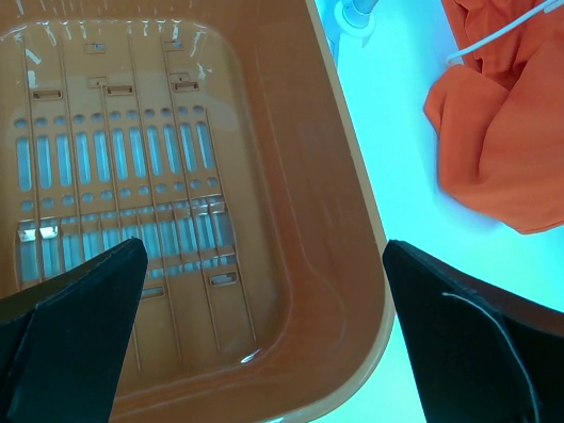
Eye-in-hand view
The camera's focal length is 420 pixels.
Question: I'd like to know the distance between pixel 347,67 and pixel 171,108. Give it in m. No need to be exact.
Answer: ~0.21 metres

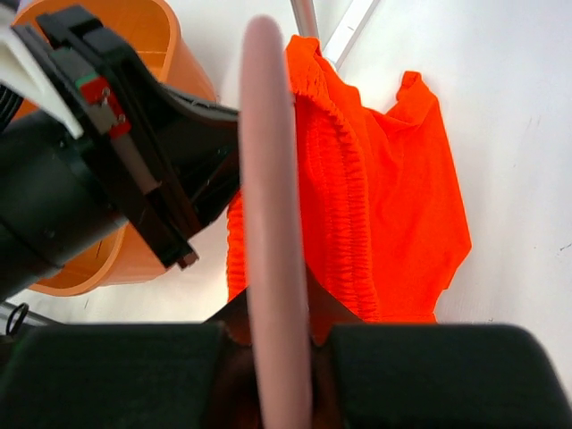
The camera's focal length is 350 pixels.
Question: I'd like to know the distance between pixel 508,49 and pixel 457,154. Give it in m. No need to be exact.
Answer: ~0.17 metres

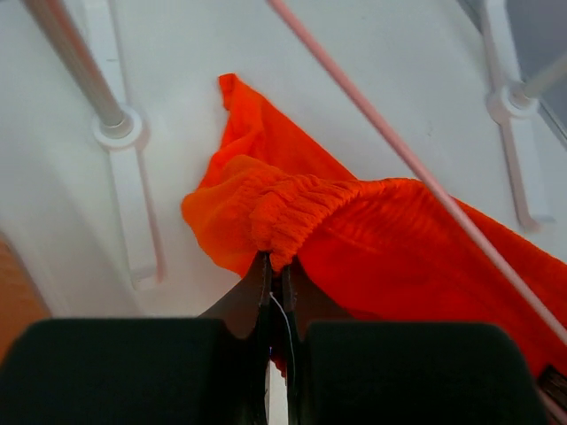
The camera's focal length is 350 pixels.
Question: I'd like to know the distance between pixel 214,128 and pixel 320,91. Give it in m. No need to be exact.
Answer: ~0.15 metres

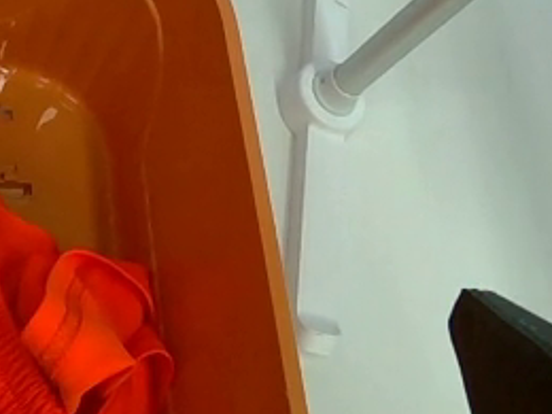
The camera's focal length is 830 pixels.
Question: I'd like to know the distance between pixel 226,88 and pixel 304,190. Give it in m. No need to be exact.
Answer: ~0.18 metres

